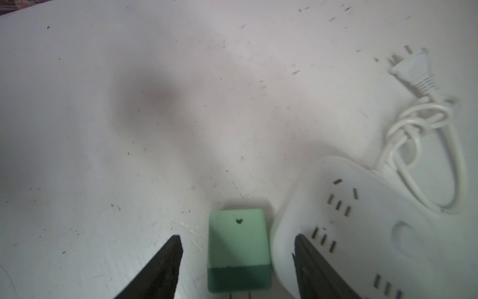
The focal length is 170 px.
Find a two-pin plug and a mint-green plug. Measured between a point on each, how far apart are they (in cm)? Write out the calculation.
Two-pin plug: at (414, 67), depth ≈ 18.0 cm
Mint-green plug: at (239, 248), depth ≈ 10.9 cm
Offset across the image ≈ 23.6 cm
Depth offset = 18.0 - 10.9 = 7.1 cm
Straight-line distance = sqrt(offset across the image^2 + depth offset^2) = sqrt(23.6^2 + 7.1^2) = 24.6 cm
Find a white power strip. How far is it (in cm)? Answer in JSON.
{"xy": [362, 233], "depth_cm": 11.1}
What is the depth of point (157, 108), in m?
0.177
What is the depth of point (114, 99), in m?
0.179
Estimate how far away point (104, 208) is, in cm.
13.9
